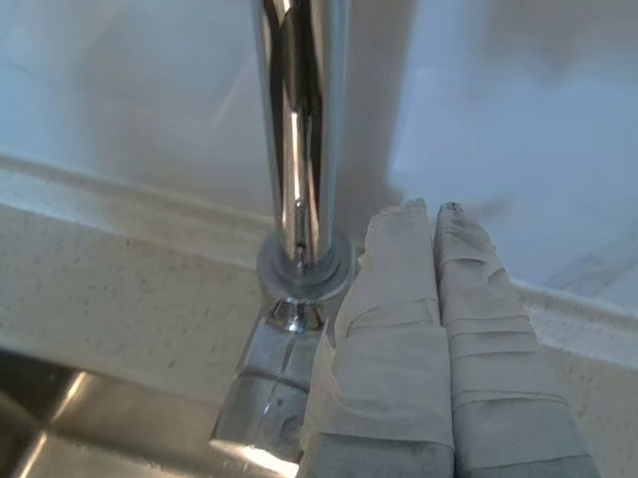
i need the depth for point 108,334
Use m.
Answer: 0.325 m
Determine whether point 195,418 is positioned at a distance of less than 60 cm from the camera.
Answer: Yes
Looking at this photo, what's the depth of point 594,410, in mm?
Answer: 290 mm
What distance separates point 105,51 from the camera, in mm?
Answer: 235 mm
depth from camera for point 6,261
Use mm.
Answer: 346 mm
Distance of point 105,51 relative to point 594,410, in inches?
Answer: 11.9 in
